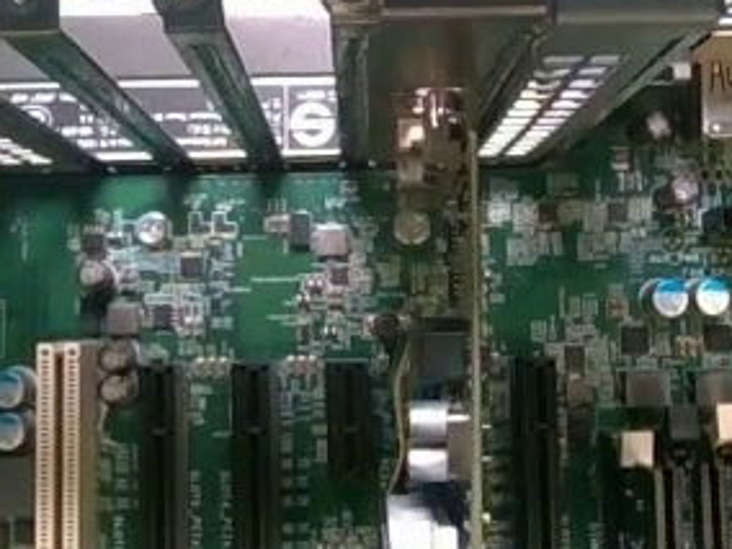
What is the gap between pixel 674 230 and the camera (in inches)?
9.07

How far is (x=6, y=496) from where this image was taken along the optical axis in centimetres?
22.2

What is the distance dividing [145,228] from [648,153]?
0.378 ft

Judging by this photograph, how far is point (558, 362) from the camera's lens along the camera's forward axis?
9.02 inches

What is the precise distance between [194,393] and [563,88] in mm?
114

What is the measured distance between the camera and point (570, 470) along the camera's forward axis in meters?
0.23

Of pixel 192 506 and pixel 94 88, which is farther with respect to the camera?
pixel 192 506

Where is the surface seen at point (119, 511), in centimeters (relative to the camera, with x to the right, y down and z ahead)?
(-5.4, 5.2, 22.6)

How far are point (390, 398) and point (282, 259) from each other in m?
0.04

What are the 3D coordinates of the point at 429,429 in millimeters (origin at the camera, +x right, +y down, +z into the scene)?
(10, 25, 168)

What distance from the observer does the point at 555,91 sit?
0.16 meters

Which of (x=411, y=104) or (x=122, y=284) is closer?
(x=411, y=104)

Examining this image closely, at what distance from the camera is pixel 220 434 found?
0.23m

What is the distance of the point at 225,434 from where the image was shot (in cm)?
22.7

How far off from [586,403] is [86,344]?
110mm

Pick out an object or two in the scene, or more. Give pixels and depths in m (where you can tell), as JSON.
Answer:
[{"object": "gpu", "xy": [418, 444]}, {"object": "motherboard", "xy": [220, 264], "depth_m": 0.229}]

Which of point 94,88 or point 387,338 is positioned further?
point 387,338

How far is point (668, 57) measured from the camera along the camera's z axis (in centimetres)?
14.1
